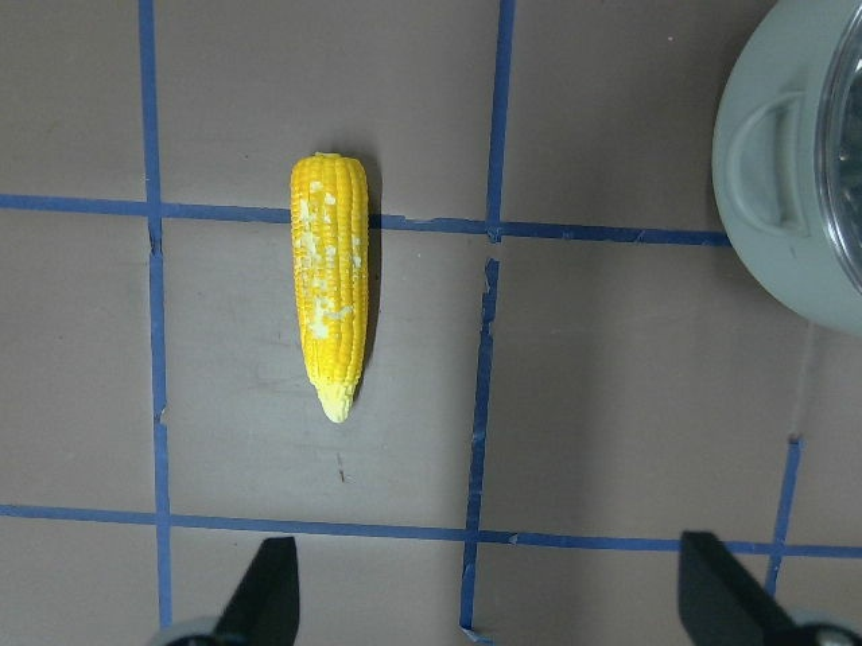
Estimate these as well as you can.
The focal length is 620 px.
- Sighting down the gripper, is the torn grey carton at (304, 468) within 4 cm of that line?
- Not in the image
- What is the forward (approach-axis) distance from the jaw tips to the corn?
- Roughly 24.7 cm
